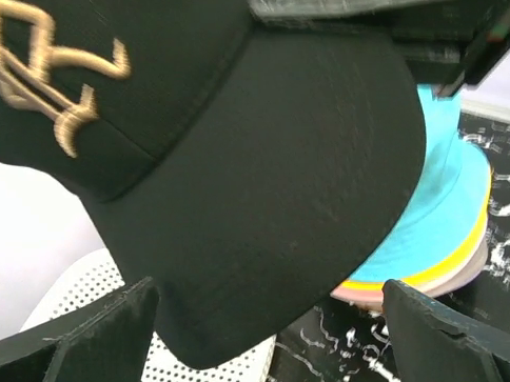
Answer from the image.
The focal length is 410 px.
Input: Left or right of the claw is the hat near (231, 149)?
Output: Left.
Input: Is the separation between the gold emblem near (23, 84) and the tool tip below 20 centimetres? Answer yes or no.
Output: Yes.
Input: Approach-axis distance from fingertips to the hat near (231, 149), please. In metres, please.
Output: 0.031 metres.
